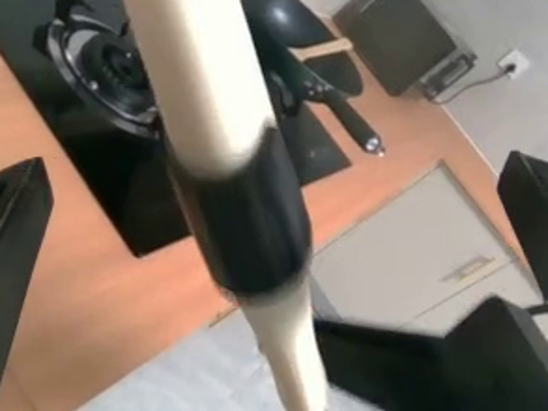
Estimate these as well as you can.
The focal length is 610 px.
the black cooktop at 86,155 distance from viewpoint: 25.0 inches
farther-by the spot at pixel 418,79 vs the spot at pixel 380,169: 17.5 inches
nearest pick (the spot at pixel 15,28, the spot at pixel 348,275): The spot at pixel 15,28
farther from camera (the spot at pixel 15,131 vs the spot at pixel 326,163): The spot at pixel 326,163
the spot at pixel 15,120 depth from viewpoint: 23.0 inches
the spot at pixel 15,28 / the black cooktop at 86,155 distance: 7.0 inches
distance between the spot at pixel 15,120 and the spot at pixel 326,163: 24.4 inches
